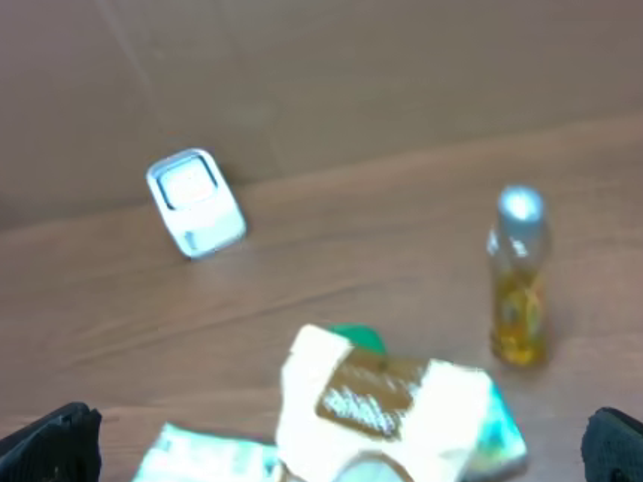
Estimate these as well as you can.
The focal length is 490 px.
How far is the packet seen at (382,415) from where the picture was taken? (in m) Roughly 0.319 metres.
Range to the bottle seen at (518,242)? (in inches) Roughly 13.7 inches.
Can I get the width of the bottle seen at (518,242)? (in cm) Roughly 3.5 centimetres.
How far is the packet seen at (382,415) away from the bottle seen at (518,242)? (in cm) Roughly 15.5 centimetres.
